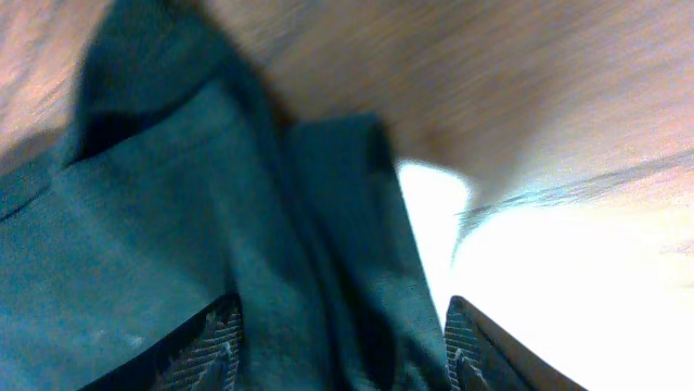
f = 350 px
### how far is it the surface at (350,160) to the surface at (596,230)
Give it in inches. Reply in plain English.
Close to 2.5in.

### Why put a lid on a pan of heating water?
To make it boil faster

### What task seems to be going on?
Handling or folding cloth

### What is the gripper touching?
Dark bluish-grey fabric

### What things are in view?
A dark bluish cloth, two dark ridged gripper fingertips, a brown wood-like surface and a bright white area.

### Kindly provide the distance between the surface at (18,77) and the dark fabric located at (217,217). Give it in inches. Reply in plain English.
Estimated: 2.3in.

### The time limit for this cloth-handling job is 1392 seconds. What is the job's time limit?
The time limit is 1392 seconds.

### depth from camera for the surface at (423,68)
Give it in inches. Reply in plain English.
Maybe 2.9in.

